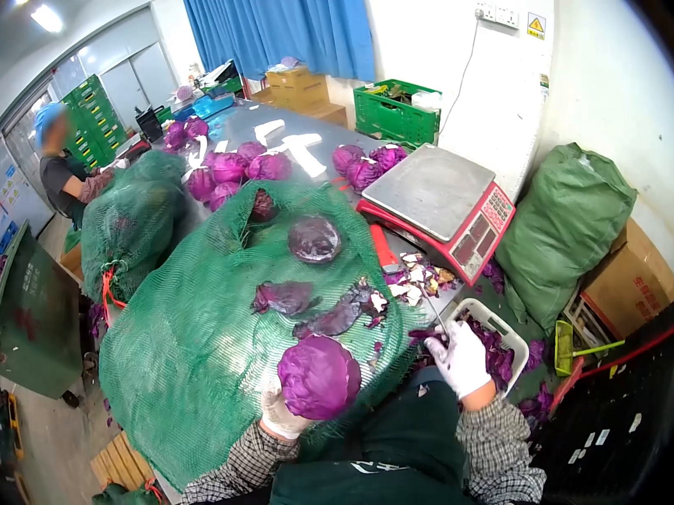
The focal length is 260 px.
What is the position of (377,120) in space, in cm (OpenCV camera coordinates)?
(25.2, -79.9, 140.9)

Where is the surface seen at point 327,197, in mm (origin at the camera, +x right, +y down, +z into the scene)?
(-21, -131, 606)

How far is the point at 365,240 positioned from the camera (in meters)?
0.544

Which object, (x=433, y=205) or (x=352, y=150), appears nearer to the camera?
(x=433, y=205)

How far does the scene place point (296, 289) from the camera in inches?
21.89

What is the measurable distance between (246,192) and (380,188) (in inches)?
12.16

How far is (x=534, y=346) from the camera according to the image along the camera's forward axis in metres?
1.088

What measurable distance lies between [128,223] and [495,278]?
175.9 centimetres

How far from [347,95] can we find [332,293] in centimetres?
209.5

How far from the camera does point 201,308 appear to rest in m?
0.474

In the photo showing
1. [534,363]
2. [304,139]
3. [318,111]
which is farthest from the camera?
[318,111]

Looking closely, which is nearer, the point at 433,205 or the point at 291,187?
the point at 433,205

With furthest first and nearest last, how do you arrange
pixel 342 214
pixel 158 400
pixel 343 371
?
pixel 342 214, pixel 158 400, pixel 343 371

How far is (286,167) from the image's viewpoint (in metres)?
0.726

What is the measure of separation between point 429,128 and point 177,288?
131.7 centimetres

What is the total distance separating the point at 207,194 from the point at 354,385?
720 millimetres

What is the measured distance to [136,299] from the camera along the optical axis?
416 millimetres

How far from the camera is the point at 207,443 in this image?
32.8 centimetres

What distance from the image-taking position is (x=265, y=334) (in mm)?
495

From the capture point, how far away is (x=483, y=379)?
0.289m

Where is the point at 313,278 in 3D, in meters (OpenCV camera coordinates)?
(-0.051, 0.057, 0.566)

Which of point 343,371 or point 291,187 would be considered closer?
point 343,371

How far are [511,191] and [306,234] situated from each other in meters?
1.050
